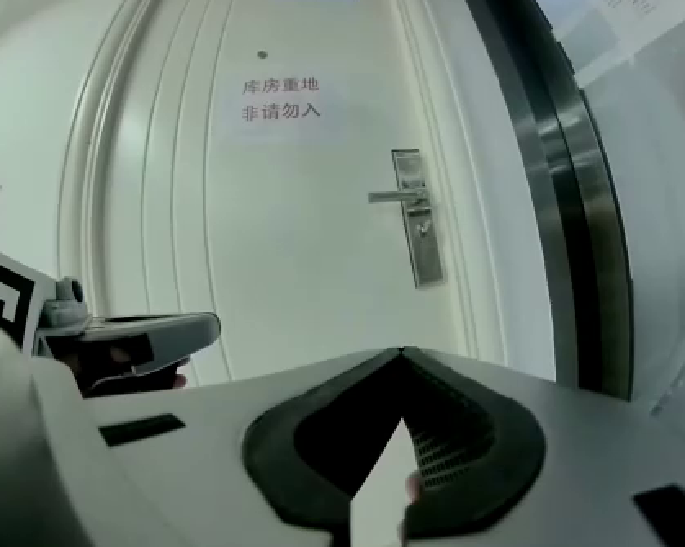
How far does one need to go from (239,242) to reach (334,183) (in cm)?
23.9

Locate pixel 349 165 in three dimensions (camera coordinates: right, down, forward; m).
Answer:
(0.008, -0.245, 0.531)

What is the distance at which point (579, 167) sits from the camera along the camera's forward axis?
433 millimetres

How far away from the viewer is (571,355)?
49.8 cm

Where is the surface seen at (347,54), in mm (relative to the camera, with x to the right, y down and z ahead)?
(-18, -583, 514)

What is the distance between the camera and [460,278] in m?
0.525

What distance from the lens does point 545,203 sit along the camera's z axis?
0.497m

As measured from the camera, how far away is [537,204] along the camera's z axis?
52.4 cm

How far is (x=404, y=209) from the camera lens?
21.05 inches

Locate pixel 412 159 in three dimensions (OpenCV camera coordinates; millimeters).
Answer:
(163, -276, 534)

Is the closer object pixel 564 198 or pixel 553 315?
pixel 564 198

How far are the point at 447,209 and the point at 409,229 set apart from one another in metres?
0.102

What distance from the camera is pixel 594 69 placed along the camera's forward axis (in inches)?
10.89

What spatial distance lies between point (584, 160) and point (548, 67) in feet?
1.063

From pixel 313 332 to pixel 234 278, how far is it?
0.645 ft

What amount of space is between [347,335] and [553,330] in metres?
0.580

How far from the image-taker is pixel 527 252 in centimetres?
52.3

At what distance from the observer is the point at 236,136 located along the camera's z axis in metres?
0.506

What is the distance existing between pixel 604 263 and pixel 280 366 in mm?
853
